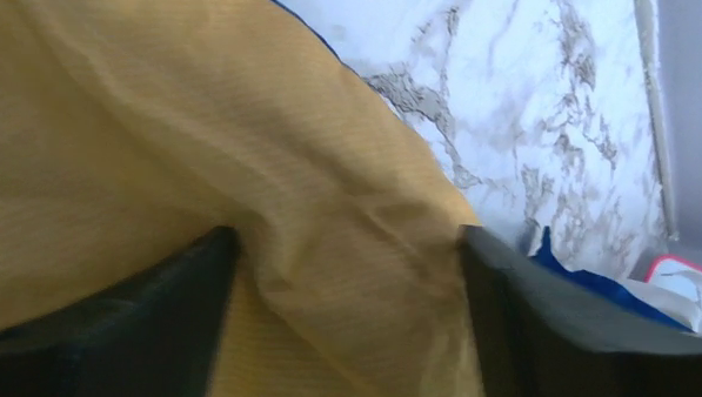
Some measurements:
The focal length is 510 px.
Is the surface at (316, 301) or is the surface at (501, 11) the farther one from the camera?
The surface at (501, 11).
Is the surface at (535, 147) or is the surface at (312, 231) the farther one from the camera?
The surface at (535, 147).
Is the surface at (502, 8) or is the surface at (152, 112) the farther one from the camera?
The surface at (502, 8).
Distance, the surface at (502, 8) to the surface at (316, 301)?
20.7cm.
I need to know if the surface at (18, 141) is closer than 20cm to the camera. (Y/N)
Y.
What is the Euclidean distance between the surface at (312, 231) and the surface at (152, 112)?
4.9cm.
